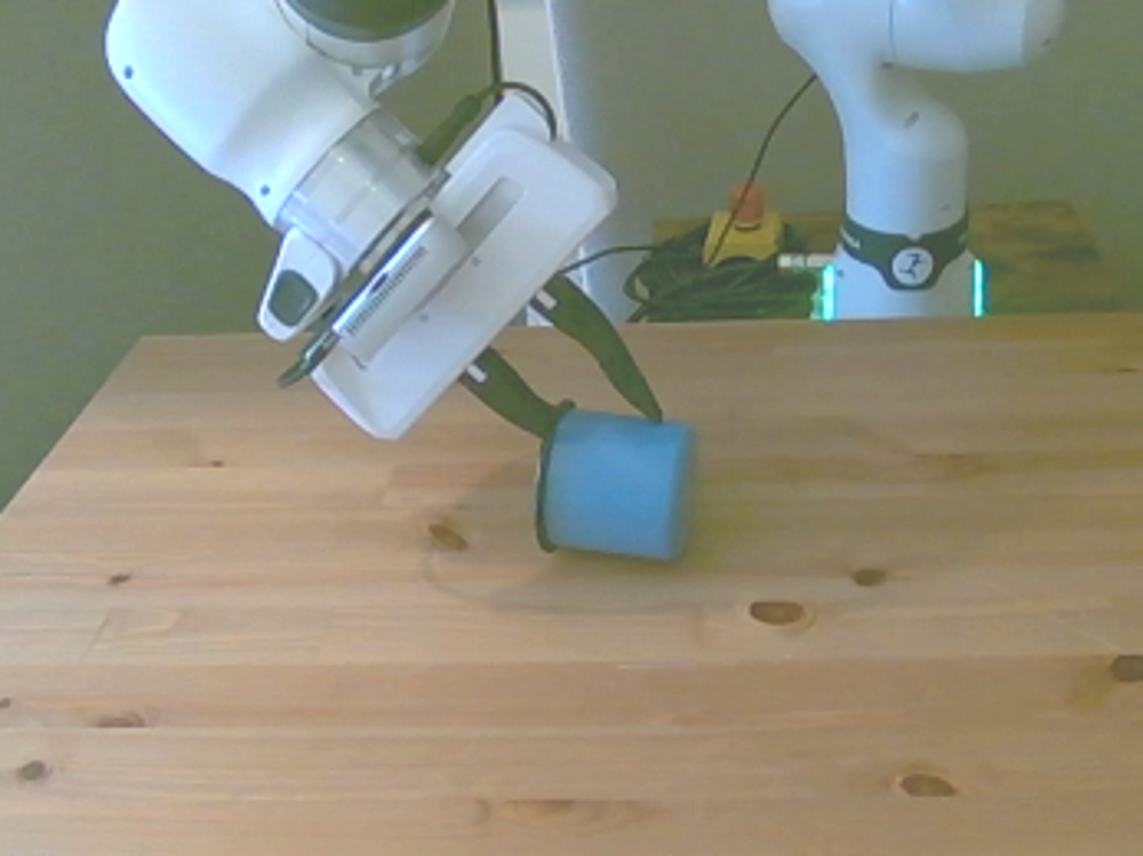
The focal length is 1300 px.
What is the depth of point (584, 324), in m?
0.71
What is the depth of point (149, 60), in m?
0.64
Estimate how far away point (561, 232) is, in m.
0.68
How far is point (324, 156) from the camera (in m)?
0.66
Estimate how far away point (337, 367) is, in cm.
72.1
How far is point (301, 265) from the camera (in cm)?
68.0
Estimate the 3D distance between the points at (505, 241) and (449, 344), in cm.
6.7
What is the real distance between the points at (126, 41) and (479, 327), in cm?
22.1
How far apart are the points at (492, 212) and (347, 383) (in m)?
0.13
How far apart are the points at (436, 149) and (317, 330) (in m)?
0.12
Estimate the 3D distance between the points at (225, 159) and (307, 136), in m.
0.04
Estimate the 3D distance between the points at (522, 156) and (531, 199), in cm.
2.3
